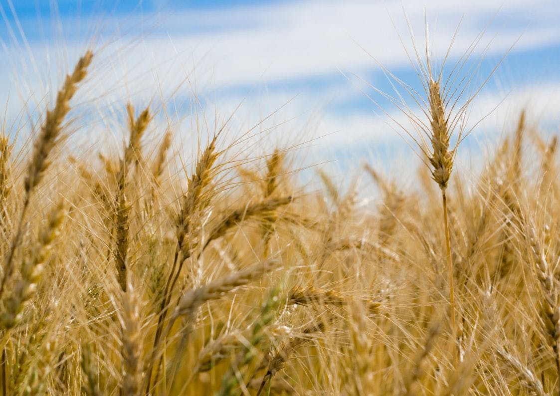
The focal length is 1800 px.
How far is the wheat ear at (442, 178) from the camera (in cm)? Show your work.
Endpoints: (430, 79), (455, 363)
Real size ≈ 19.4 cm
Apparent size = √((455 - 430)² + (363 - 79)²) = 285 px
Distance from the camera = focal length · real size / apparent size = 1800 · 19.4 / 285 = 122.5 cm
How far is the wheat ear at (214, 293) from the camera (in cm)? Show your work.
Endpoints: (279, 260), (166, 381)
Real size ≈ 10.4 cm
Apparent size = √((279 - 166)² + (381 - 260)²) = 166 px
Distance from the camera = focal length · real size / apparent size = 1800 · 10.4 / 166 = 112.8 cm
